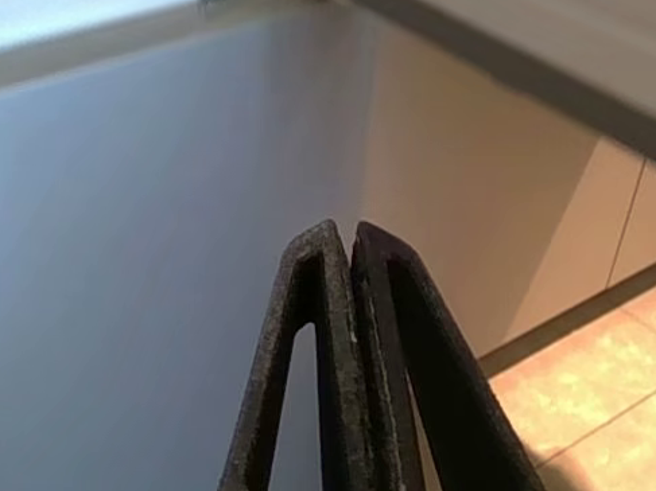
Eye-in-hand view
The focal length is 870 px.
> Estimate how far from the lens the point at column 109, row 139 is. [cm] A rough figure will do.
67
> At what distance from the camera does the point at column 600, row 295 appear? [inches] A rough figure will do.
63
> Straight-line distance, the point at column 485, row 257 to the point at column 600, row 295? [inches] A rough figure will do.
18
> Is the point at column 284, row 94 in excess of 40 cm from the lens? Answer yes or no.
Yes.
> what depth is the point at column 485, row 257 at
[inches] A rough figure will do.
49
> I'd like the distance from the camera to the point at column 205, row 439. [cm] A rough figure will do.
92
